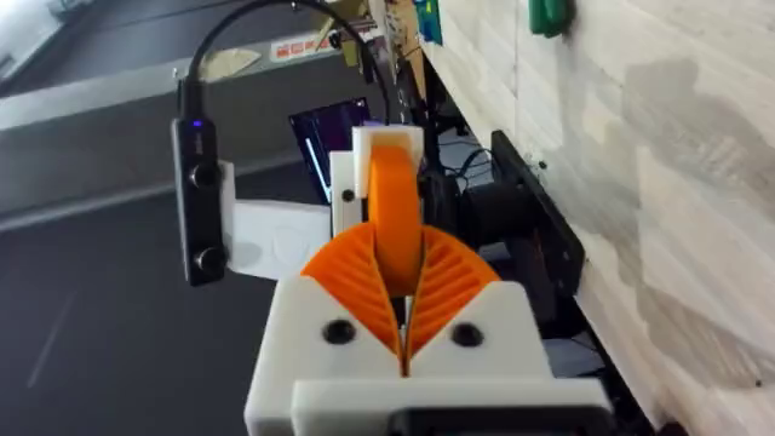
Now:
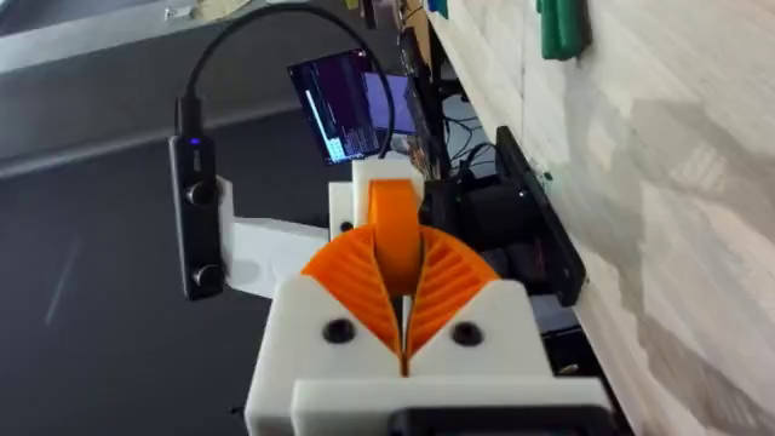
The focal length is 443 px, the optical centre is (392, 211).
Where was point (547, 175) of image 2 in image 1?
[542, 163]
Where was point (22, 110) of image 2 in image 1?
[27, 164]
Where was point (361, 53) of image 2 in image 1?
[360, 103]
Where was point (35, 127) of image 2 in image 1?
[38, 181]
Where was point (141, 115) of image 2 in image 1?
[143, 168]
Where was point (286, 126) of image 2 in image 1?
[287, 177]
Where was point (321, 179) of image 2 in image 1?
hidden
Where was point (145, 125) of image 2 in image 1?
[147, 178]
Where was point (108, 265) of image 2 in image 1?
[100, 317]
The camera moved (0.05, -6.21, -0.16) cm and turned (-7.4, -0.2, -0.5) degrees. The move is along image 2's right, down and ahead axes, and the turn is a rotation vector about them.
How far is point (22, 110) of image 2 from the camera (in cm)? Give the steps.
In image 1: (27, 164)
Lens distortion: small
Without the rotation = (27, 164) rotated by (7.4, 0.2, 0.5) degrees = (22, 102)
Parallax in y = 102 - 110 = -8 px, too small to triangulate
Estimated depth: about 339.0 cm
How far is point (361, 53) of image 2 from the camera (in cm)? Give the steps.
In image 1: (360, 103)
Lens distortion: small
Without the rotation = (360, 103) rotated by (7.4, 0.2, 0.5) degrees = (362, 40)
Parallax in y = 40 - 53 = -13 px
Pixels from centre = 40 - 211 = -171 px
Depth = (focal length * move down - pixels from centre * move ahead) / parallax = (443 * (-6.21) - (-171) * (-0.16)) / (-13) = (-2751.03 - 27.36) / (-13) = -2778.39 / (-13) = 213.7 cm
